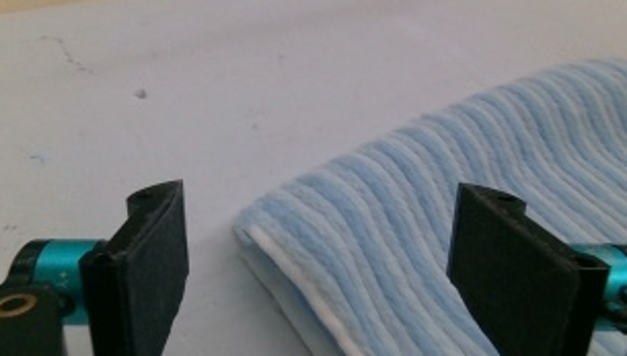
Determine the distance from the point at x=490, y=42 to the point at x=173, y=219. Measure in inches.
That's roughly 11.7 inches.

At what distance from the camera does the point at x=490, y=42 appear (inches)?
About 12.7 inches from the camera.

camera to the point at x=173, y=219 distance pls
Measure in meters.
It's about 0.089 meters away.

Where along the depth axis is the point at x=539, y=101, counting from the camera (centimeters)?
It's 24.1 centimeters away.

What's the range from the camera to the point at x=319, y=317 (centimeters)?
Approximately 15.2 centimeters.

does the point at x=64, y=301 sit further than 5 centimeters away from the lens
yes

